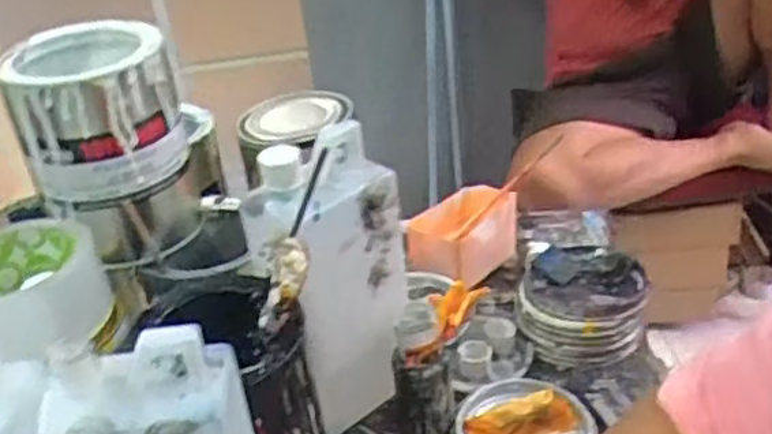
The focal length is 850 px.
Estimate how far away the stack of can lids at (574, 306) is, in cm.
72.6
